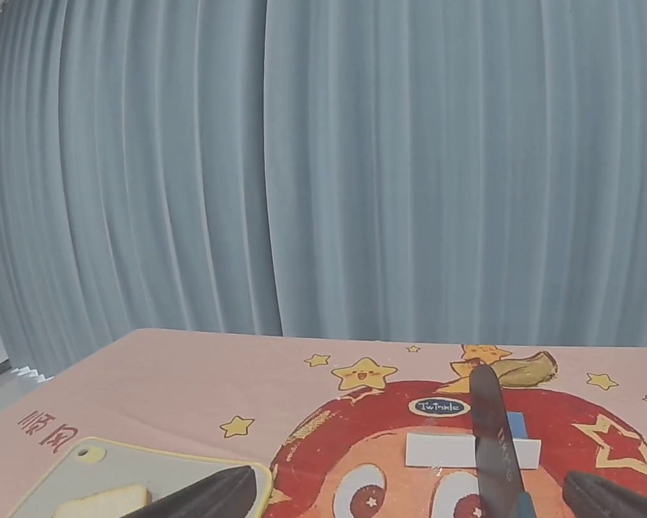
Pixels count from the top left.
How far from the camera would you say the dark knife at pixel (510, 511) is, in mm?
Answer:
The depth is 129 mm.
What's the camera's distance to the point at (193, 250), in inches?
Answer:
The depth is 48.7 in.
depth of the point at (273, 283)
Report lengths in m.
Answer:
Estimated at 1.118 m.
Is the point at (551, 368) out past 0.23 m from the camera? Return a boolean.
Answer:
True
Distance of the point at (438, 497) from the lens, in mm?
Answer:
Close to 197 mm.
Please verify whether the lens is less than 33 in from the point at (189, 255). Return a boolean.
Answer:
False
